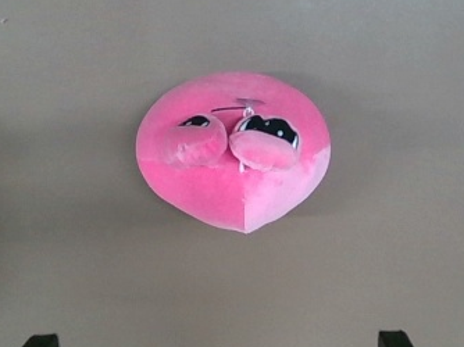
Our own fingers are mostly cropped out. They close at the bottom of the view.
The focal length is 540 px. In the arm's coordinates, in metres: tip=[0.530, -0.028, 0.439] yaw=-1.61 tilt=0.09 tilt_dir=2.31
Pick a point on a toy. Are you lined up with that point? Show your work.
Toy: pixel (232, 146)
Spot straight below the gripper: (259, 161)
Offset right in the picture ≈ -0.021 m
Offset up in the picture ≈ 0.011 m
Picture right, in the arm's axes = (cos(yaw), sin(yaw)) = (cos(-1.61), sin(-1.61)) = (-0.039, -0.999)
Picture up, in the arm's axes = (-sin(yaw), cos(yaw)) = (0.999, -0.039)
Move = offset right × picture right + offset up × picture up = -0.021 × (-0.039, -0.999) + 0.011 × (0.999, -0.039) = (0.012, 0.021) m
Target = tip + move = (0.530, -0.028) + (0.012, 0.021) = (0.542, -0.007) m
Length of the move = √(0.012² + 0.021²) = 0.024 m
Lined up (within 0.02 m)? 0.024 ≥ 0.02, so no
